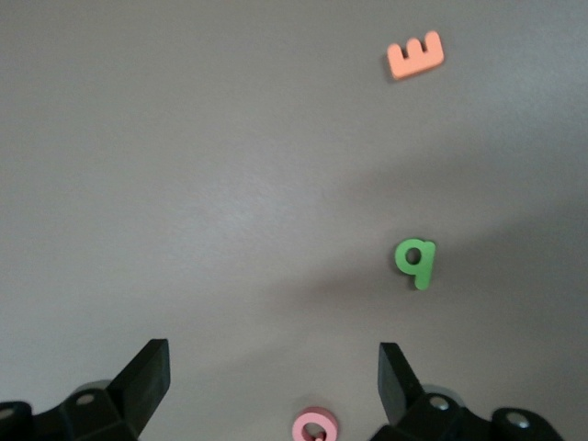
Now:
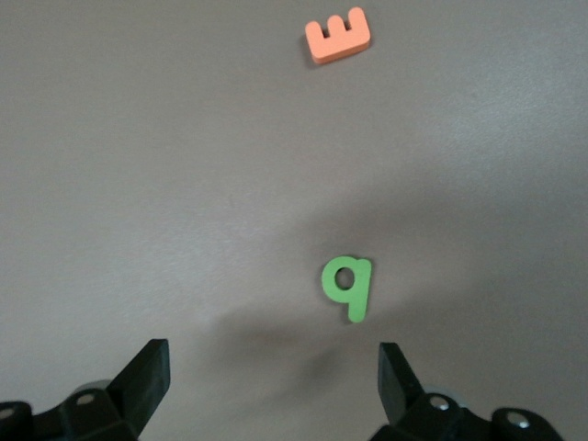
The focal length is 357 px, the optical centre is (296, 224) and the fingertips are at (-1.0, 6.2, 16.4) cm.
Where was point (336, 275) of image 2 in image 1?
[406, 253]
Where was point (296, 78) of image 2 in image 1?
[377, 92]
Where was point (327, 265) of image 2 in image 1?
[399, 246]
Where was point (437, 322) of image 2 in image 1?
[487, 292]
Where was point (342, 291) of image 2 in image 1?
[410, 265]
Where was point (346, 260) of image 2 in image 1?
[415, 242]
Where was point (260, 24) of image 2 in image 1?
[347, 44]
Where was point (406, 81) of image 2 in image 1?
[473, 93]
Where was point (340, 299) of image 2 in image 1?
[409, 271]
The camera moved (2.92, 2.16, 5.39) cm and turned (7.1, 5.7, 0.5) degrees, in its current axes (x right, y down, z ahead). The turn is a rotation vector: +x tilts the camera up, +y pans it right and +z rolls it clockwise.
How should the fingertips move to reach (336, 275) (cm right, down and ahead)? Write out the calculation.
Match in image 1: (406, 253)
Lens distortion: small
Without the rotation = (406, 253) rotated by (-7.1, -5.7, -0.5) degrees = (370, 296)
Parallax in x = 370 - 336 = 34 px
Pixels from centre = 370 - 296 = 74 px
Depth = (focal length * move right - pixels from centre * move ahead) / parallax = (357 * 2.92 - 74 * 5.39) / 34 = (1042.44 - 398.86) / 34 = 643.58 / 34 = 18.9 cm
Right of the camera = (x - centre x) * depth / focal length = (336 - 296) * 18.9 / 357 = 2.1 cm
Down from the camera = (y - centre y) * depth / focal length = (275 - 224) * 18.9 / 357 = 2.7 cm
Offset = (right, down, depth) - fingertips = (2.1, 2.7, 18.9) - (-1.0, 6.2, 16.4) = (3.1, -3.5, 2.5) cm
Between the fingers? no
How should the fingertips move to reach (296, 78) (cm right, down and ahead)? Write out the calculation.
Match in image 1: (377, 92)
Lens distortion: small
Without the rotation = (377, 92) rotated by (-7.1, -5.7, -0.5) degrees = (337, 142)
Parallax in y = 142 - 78 = 64 px
Pixels from centre = 142 - 224 = -82 px
Depth = (focal length * move down - pixels from centre * move ahead) / parallax = (357 * 2.16 - (-82) * 5.39) / 64 = (771.12 - (-441.98)) / 64 = 1213.1 / 64 = 19.0 cm
Right of the camera = (x - centre x) * depth / focal length = (296 - 296) * 19.0 / 357 = 0.0 cm
Down from the camera = (y - centre y) * depth / focal length = (78 - 224) * 19.0 / 357 = -7.8 cm
Offset = (right, down, depth) - fingertips = (0.0, -7.8, 19.0) - (-1.0, 6.2, 16.4) = (1.0, -14.0, 2.6) cm
Between the fingers? no
